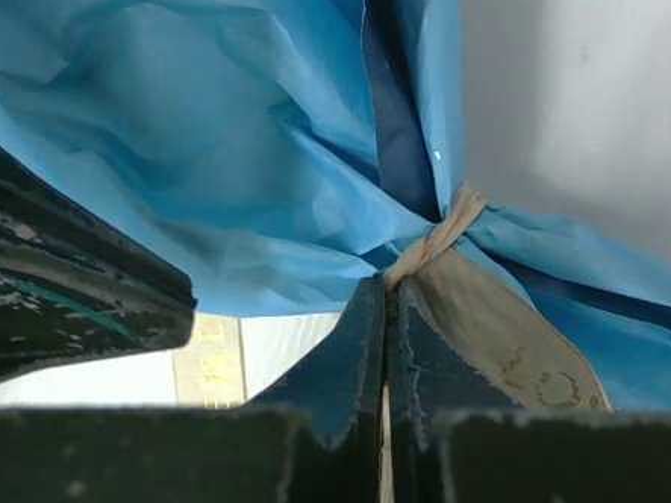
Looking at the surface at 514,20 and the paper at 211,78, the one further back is the surface at 514,20.
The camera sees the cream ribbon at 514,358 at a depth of 0.14 meters.
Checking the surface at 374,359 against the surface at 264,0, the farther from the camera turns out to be the surface at 264,0.
